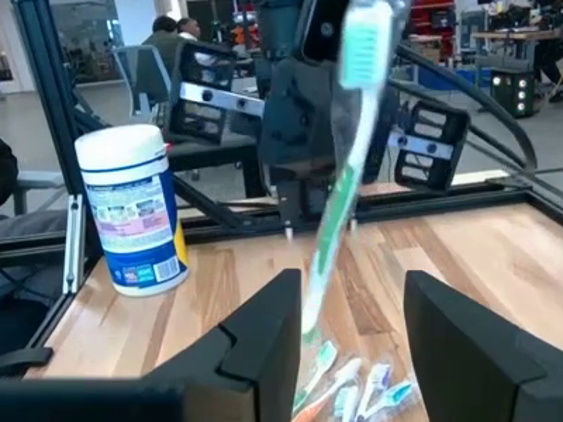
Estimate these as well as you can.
fingers-to-toothbrush at (x=327, y=356) vertical offset, tool frame = down 254 mm
TCP approach distance the toothbrush at (x=327, y=356) = 295 mm
